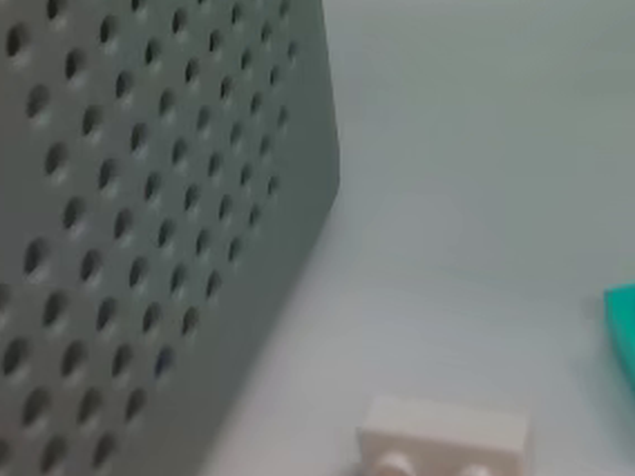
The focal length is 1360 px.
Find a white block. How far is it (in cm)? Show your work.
Pixel: (452, 454)
Endpoints: (361, 445), (531, 470)
Span in pixels = sqrt((531 - 361)^2 + (470 - 445)^2) = 172 px
Real span: about 3.2 cm
Distance from the camera = focal length * real span / span in pixels = 1360 * 3.2 / 172 = 25.3 cm
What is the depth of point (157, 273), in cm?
23.2
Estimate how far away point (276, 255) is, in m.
0.28
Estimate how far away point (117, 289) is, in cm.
22.0
